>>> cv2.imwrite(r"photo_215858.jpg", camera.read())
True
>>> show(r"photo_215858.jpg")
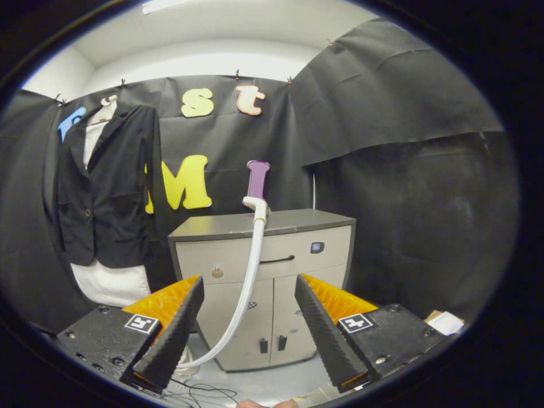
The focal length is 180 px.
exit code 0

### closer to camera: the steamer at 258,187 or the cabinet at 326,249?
The cabinet.

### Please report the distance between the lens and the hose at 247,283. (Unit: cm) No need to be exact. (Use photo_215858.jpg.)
35 centimeters.

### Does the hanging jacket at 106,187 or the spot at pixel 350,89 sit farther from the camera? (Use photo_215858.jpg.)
The spot at pixel 350,89.

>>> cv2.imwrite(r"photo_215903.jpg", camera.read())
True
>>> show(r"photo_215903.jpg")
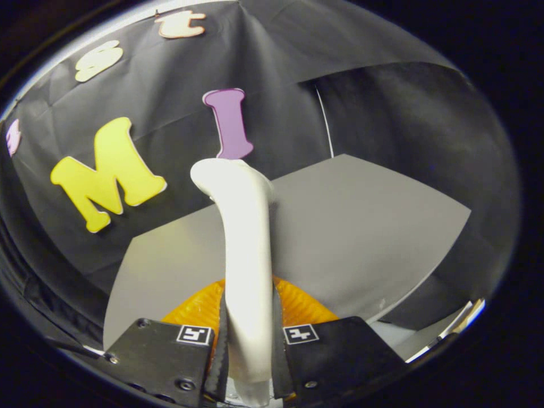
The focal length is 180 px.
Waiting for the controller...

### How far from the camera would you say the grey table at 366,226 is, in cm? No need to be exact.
19 centimeters.

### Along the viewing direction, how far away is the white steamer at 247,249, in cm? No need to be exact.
12 centimeters.

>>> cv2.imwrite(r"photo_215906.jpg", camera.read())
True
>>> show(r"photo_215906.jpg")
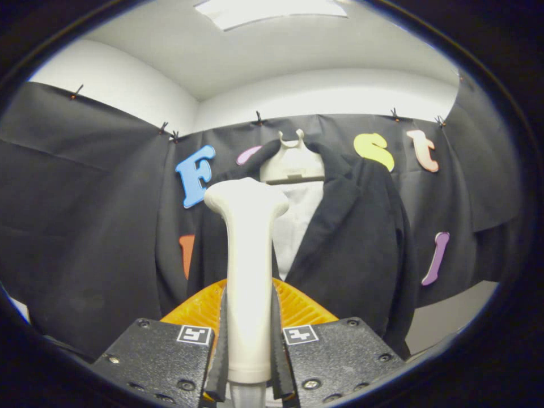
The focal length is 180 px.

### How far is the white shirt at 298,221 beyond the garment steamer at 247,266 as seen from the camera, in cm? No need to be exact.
20 centimeters.

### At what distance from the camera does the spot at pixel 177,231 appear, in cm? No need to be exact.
82 centimeters.

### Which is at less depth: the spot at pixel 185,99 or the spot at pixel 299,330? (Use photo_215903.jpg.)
The spot at pixel 299,330.

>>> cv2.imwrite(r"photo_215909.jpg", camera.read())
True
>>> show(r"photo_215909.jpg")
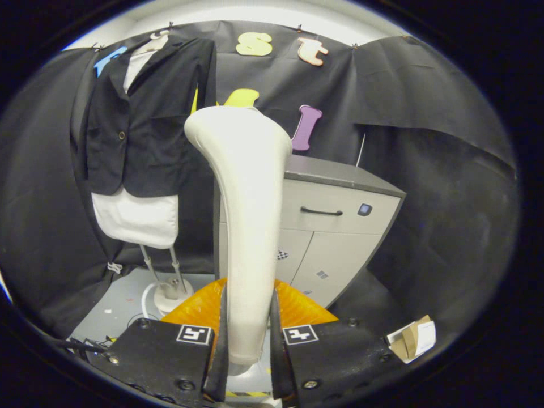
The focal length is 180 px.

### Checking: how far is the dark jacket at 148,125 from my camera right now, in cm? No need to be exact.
35 centimeters.

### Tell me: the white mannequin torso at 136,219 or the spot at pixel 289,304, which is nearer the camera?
The spot at pixel 289,304.

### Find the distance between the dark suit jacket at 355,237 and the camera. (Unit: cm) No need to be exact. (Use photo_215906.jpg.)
28 centimeters.

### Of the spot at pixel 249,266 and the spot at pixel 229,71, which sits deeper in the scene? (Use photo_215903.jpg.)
The spot at pixel 229,71.

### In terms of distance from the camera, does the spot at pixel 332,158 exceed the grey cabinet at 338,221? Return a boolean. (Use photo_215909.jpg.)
True

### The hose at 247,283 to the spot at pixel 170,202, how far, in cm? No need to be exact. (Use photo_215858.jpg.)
70 centimeters.

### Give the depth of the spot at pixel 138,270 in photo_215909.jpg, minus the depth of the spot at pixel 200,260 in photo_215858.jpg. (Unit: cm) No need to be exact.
74 centimeters.

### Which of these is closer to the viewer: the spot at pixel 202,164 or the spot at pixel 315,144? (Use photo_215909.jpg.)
The spot at pixel 202,164.

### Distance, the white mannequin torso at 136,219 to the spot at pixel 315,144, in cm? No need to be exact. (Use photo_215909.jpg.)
92 centimeters.

